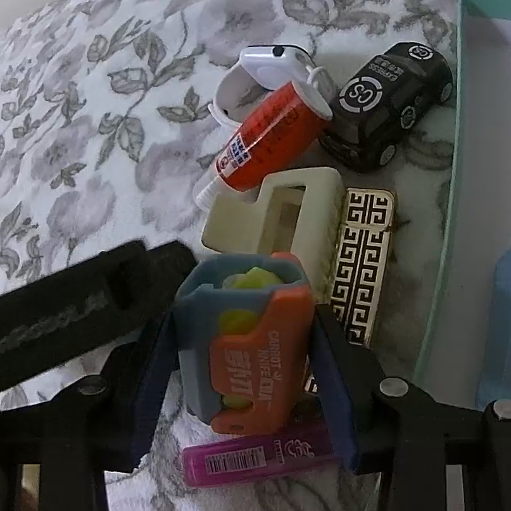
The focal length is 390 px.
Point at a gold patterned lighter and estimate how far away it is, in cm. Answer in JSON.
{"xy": [358, 264], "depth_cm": 13.6}
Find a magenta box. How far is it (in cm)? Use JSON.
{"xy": [257, 458], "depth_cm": 12.2}
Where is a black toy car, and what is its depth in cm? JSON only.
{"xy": [396, 100], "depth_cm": 14.5}
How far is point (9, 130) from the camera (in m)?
0.36
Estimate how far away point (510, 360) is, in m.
0.09
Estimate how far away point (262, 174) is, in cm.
16.2
